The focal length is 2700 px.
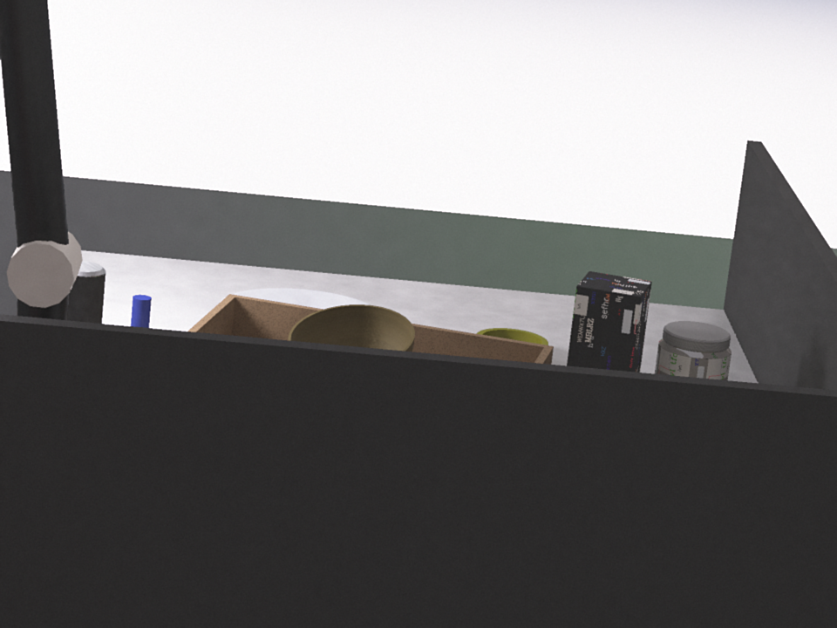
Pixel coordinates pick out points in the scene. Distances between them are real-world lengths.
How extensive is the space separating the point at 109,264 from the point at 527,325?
56.6 cm

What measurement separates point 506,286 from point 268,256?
0.623 m

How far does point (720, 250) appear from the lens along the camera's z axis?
755.4 centimetres

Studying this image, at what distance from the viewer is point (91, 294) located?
308.8 centimetres

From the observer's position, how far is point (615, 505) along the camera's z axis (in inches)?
100.54

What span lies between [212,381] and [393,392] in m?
0.169

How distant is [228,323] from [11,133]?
1.677 feet

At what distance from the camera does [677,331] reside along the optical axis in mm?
3086

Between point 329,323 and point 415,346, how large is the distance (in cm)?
11.8

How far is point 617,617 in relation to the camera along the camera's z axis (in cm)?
258.6

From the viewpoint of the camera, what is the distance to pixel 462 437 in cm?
253.1

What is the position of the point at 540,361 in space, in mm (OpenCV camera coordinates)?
(141, 55, 3131)

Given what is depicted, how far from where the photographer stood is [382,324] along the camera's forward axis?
124.59 inches

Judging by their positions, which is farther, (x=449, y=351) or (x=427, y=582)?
(x=449, y=351)

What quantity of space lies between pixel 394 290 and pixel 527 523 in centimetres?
110.7

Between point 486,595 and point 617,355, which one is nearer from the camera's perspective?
point 486,595

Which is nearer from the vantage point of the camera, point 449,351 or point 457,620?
point 457,620

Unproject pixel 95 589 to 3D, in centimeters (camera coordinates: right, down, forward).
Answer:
(-30.7, 26.1, 256.5)

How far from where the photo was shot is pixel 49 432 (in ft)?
8.266

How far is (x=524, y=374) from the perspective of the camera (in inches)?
98.99

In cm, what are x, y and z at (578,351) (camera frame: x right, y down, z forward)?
(18.1, 4.3, 304.8)
